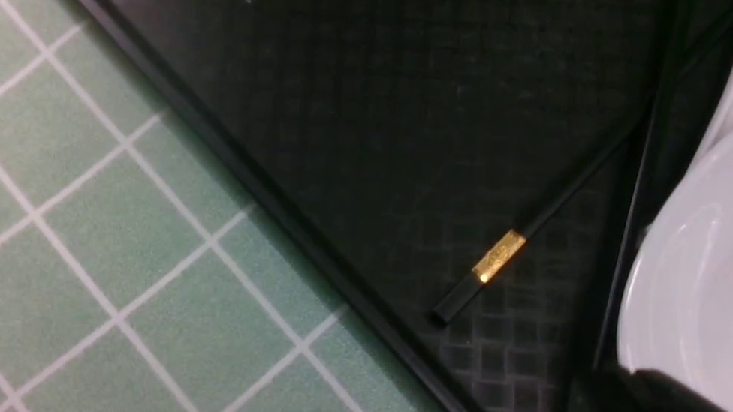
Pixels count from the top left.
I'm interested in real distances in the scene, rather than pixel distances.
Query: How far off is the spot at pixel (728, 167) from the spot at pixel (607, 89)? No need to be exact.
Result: 6 cm
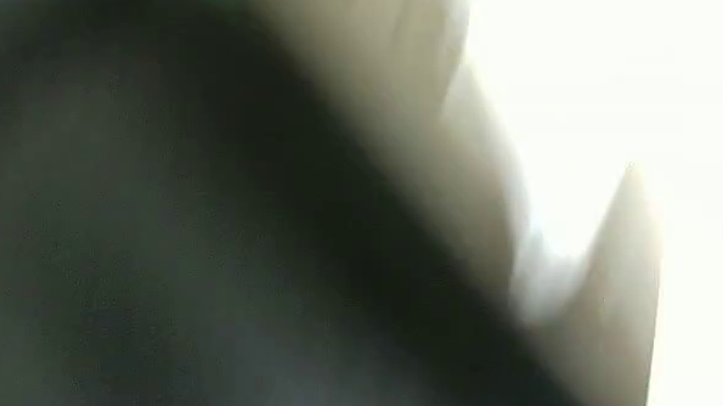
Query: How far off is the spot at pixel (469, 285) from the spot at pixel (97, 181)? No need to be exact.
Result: 11 cm
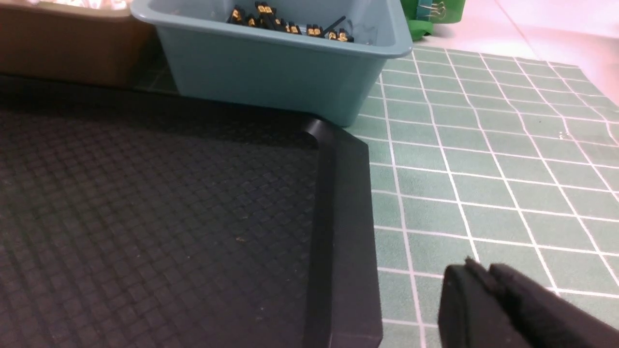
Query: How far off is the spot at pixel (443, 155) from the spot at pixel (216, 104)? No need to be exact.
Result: 21 cm
